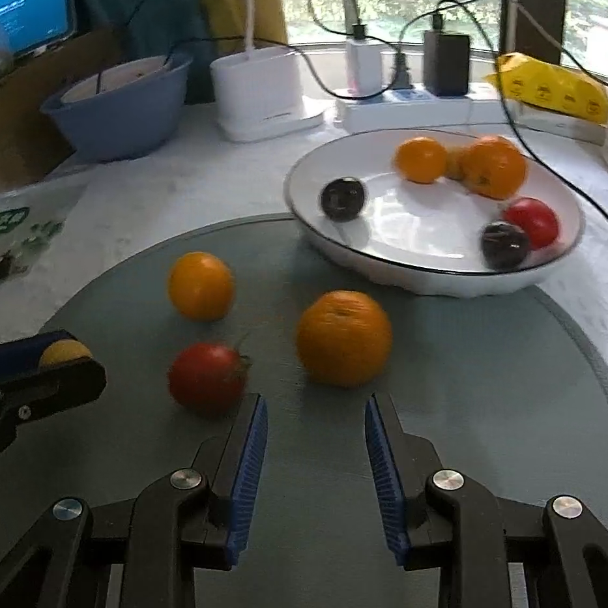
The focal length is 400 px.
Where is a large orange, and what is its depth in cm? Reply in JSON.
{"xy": [344, 338], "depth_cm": 14.8}
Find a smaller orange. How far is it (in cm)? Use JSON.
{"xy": [199, 279], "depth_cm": 18.2}
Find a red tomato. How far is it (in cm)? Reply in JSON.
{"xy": [532, 214], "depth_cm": 19.1}
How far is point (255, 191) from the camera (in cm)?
29.0
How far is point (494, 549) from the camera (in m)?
0.055
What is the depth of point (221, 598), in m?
0.107
